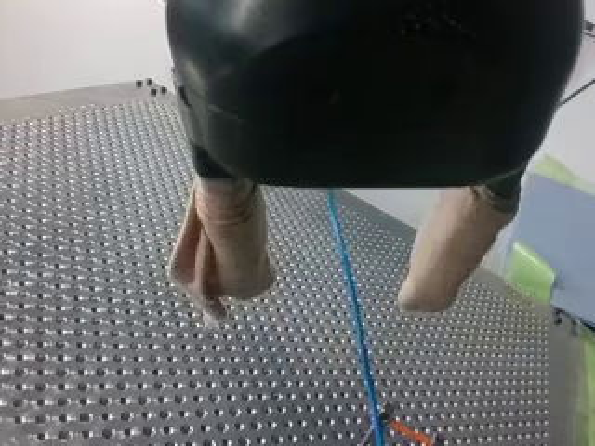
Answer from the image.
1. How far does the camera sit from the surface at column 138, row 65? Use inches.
61.8 inches.
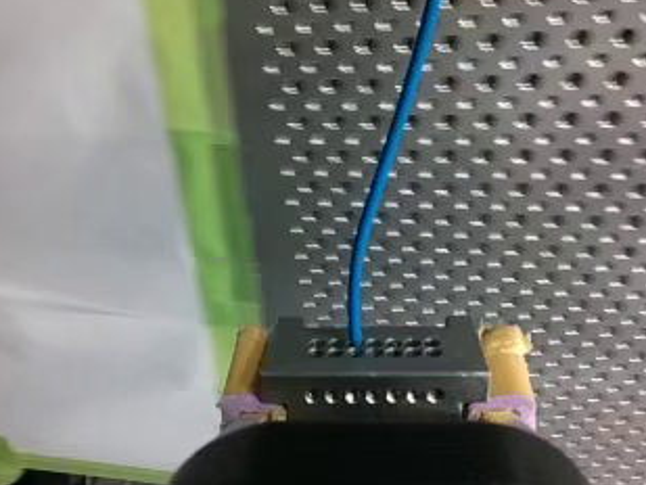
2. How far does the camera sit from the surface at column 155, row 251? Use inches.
16.9 inches.
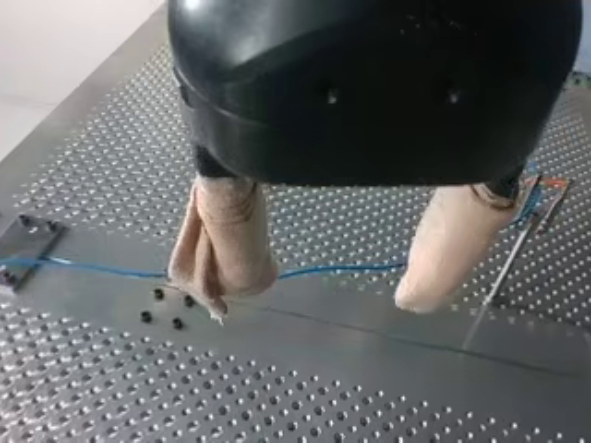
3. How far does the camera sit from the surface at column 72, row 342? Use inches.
20.1 inches.
